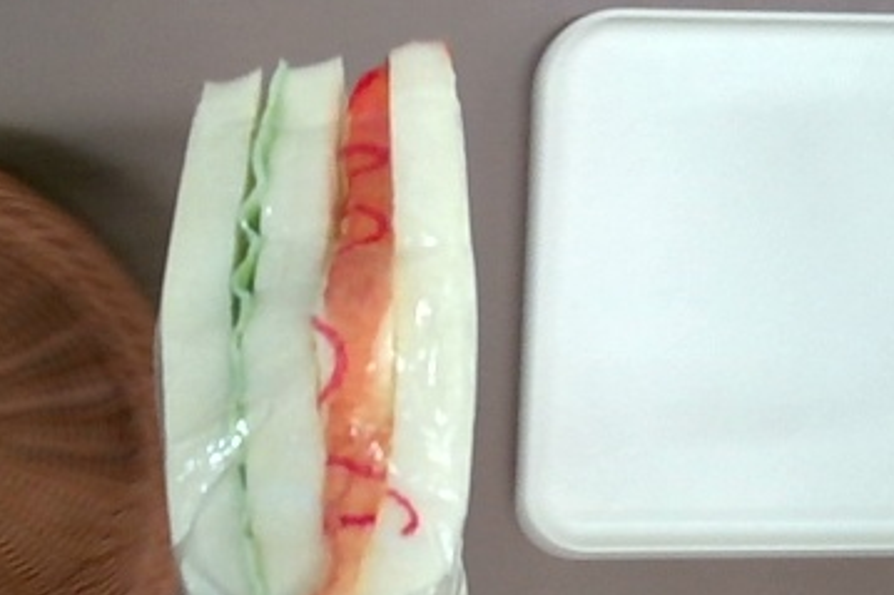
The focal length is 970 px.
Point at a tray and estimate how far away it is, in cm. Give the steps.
Location: (880, 277)
Opposite edges: (871, 18), (871, 551)
Size in the image = 551 - 18 = 533 px
Real size: about 27.0 cm
Depth = focal length * real size / size in the image = 970 * 27.0 / 533 = 49.1 cm
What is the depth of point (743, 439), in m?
0.485
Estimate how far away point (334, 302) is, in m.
0.146
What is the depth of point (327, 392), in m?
0.140
